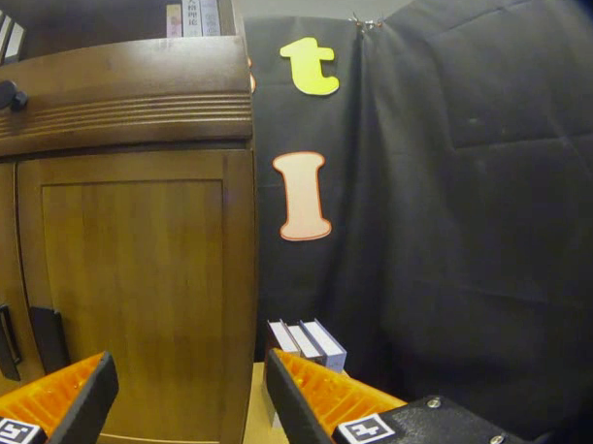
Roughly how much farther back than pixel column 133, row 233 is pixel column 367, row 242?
615 mm
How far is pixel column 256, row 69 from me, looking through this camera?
848 mm
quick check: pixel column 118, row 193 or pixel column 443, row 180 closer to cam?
pixel column 118, row 193
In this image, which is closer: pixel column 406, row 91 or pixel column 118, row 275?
pixel column 118, row 275
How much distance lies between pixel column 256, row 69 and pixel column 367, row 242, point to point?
671 mm
